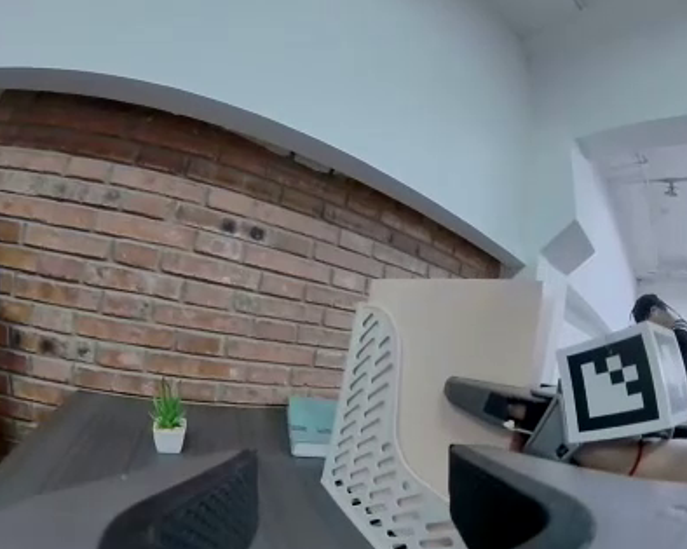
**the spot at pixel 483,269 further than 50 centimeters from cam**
Yes.

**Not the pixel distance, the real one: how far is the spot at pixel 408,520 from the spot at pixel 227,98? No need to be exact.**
77 centimeters.

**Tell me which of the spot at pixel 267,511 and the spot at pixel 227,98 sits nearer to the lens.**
The spot at pixel 267,511.

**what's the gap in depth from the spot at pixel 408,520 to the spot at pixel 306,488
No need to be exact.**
13 centimeters.

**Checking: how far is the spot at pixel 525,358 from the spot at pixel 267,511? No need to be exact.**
36 centimeters.

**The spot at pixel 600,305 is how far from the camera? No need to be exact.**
171 centimeters.

